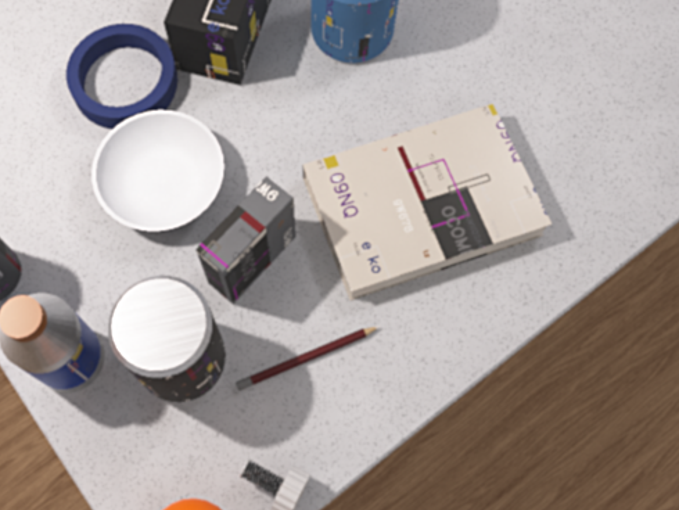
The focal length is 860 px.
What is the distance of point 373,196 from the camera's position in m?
0.726

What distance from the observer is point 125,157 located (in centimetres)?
75.0

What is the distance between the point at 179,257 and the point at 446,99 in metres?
0.280

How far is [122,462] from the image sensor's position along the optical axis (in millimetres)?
675

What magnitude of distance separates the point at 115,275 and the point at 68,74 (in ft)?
0.630

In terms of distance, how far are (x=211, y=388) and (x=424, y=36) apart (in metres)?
0.380

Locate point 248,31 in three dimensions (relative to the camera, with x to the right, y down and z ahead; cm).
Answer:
(-8.1, -20.0, 76.2)

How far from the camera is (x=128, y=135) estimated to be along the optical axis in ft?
2.448

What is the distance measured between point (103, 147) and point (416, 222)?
0.901 ft

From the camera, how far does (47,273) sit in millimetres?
724

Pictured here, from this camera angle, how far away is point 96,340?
0.679 meters

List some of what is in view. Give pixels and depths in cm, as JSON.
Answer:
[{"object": "pencil", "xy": [304, 358], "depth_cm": 70.0}, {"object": "box", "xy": [248, 240], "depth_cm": 64.6}, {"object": "bolt", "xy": [279, 487], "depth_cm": 65.0}]

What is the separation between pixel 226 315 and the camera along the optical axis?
71.7cm

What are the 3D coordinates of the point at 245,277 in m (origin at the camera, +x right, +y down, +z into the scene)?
(-0.076, 0.019, 0.697)

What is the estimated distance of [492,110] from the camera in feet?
2.480

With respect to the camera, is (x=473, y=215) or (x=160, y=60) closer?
(x=473, y=215)
